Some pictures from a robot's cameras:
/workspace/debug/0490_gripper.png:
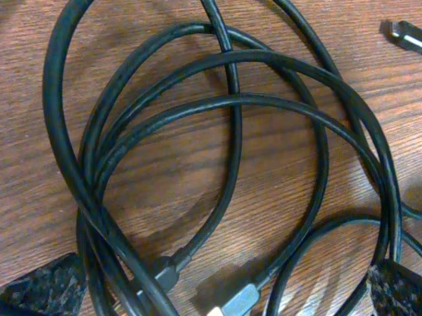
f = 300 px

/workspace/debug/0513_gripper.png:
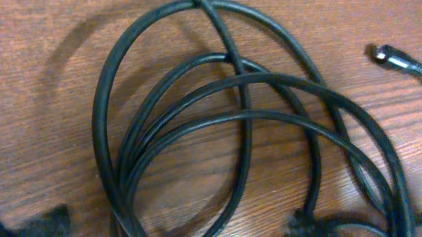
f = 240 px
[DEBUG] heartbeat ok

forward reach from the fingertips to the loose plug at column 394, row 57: 117 millimeters
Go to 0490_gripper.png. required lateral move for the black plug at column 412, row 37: right
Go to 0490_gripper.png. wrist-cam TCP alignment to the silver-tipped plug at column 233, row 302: right by 0 millimeters, down by 44 millimeters
